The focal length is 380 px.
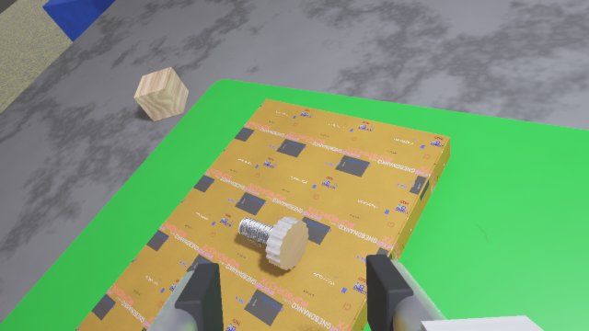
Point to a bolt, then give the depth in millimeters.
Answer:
[281, 240], 205 millimeters

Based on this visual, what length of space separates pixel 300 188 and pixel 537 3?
265 mm

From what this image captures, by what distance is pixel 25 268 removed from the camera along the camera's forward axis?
1.091 ft

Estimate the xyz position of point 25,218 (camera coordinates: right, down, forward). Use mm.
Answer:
(-267, 52, 380)

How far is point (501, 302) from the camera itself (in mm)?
194

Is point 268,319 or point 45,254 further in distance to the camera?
point 45,254

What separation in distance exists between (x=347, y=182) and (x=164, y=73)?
248 millimetres

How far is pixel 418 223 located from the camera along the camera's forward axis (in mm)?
235

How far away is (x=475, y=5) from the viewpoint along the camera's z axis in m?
0.353

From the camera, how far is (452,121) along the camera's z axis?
0.276 meters

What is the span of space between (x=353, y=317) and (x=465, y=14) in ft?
0.968

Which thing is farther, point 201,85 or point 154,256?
point 201,85

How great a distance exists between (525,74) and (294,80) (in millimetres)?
194

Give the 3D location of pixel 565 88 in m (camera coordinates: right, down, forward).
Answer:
(0.187, -0.053, 0.264)

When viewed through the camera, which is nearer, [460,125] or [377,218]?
[377,218]

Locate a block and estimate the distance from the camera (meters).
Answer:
(162, 94), 0.383 meters

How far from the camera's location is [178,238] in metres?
0.267

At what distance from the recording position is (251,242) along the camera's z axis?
0.802ft

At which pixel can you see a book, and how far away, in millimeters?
(271, 179), 272 millimeters

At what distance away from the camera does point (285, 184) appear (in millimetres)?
265
